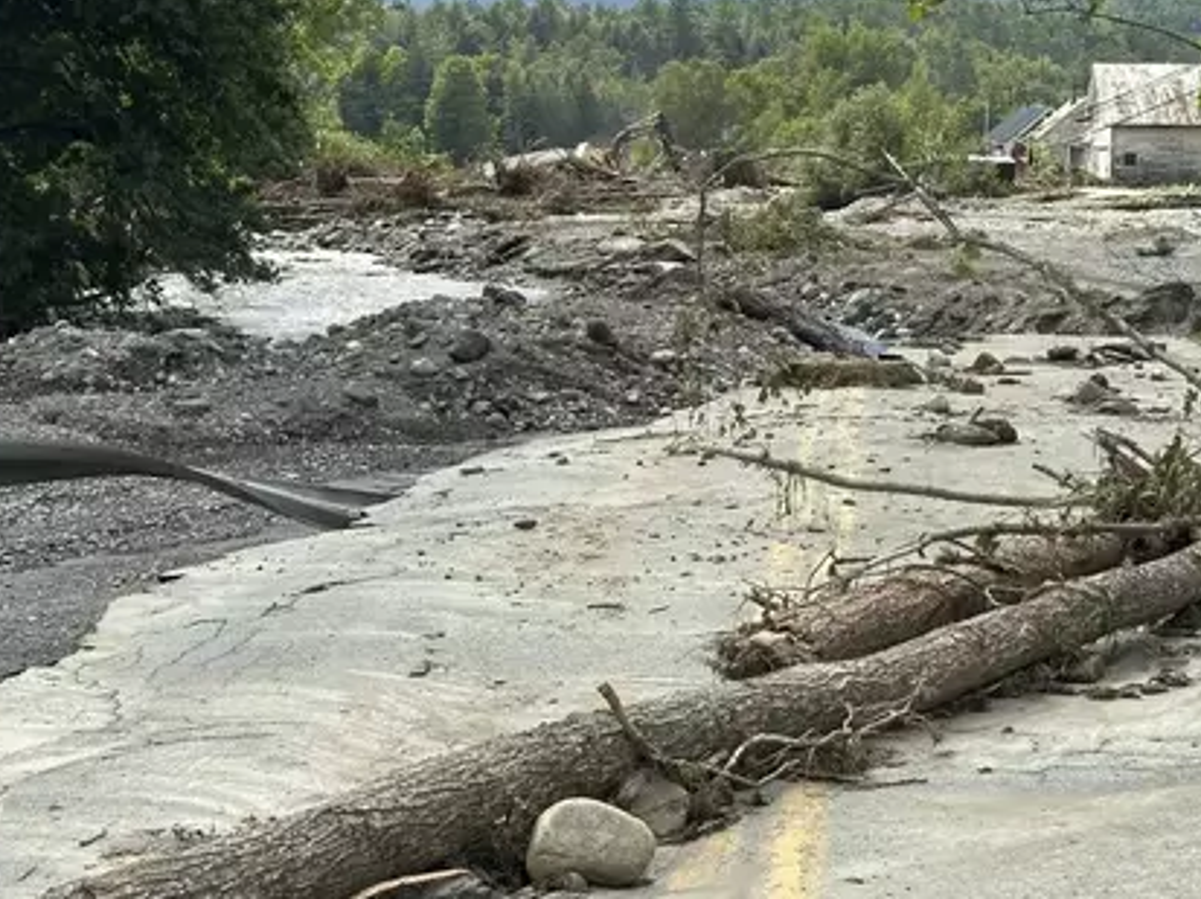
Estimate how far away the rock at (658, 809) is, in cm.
517.2
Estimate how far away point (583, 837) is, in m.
4.738
